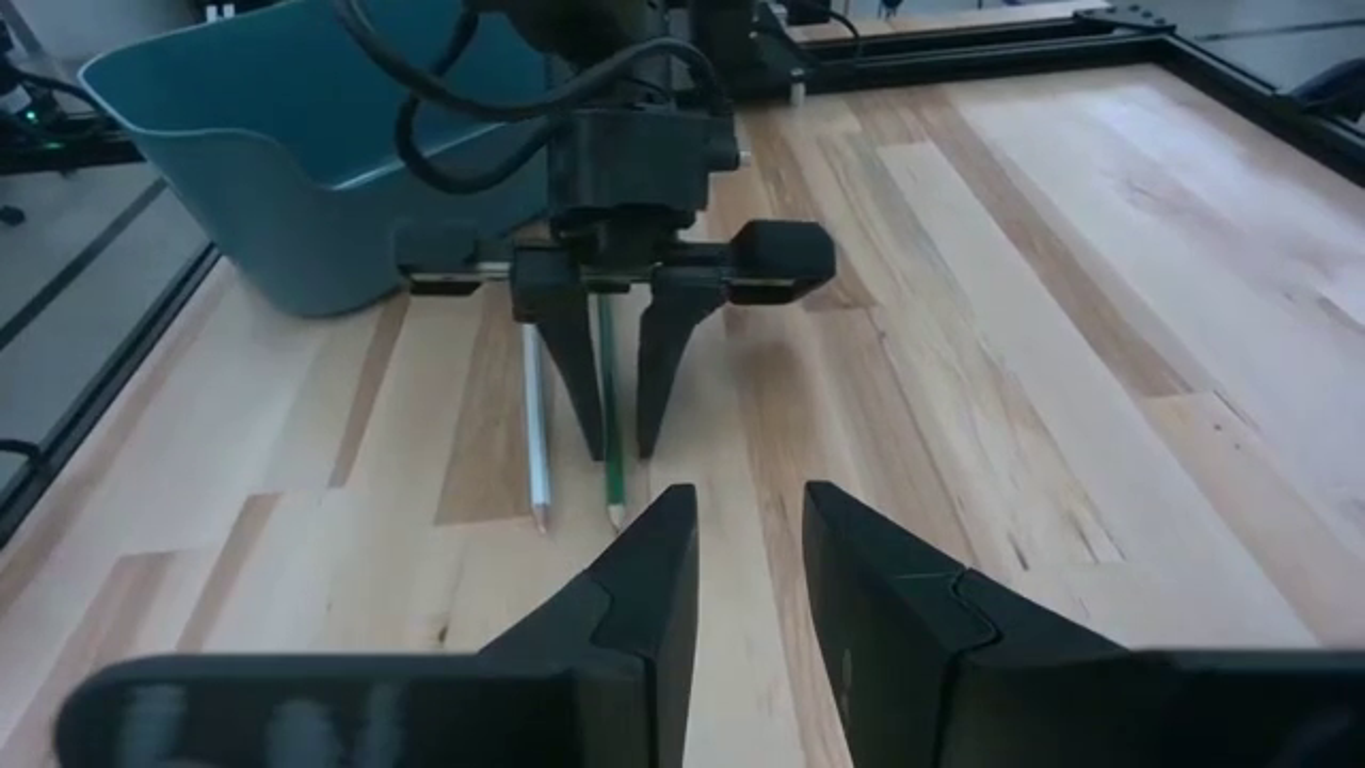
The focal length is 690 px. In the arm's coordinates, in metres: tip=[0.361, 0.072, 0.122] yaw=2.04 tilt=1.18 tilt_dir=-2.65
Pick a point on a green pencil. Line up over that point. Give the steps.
Green pencil: pixel (608, 423)
Where the gripper would land: below the image
Gap right in the image: about -0.051 m
Gap up in the image: about 0.153 m
Image right, in the arm's axes = (cos(yaw), sin(yaw)) = (cos(2.04), sin(2.04)) = (-0.452, 0.892)
Image up, in the arm's axes = (-sin(yaw), cos(yaw)) = (-0.892, -0.452)
Move = gap right * image right + gap up * image up = -0.051 * (-0.452, 0.892) + 0.153 * (-0.892, -0.452) = (-0.113, -0.115) m
New position = tip + move = (0.361, 0.072) + (-0.113, -0.115) = (0.248, -0.043) m
Distance to move = sqrt((-0.113)^2 + (-0.115)^2) = 0.161 m
Lined up before moving (within 0.02 m)? 0.161 >= 0.02, so no
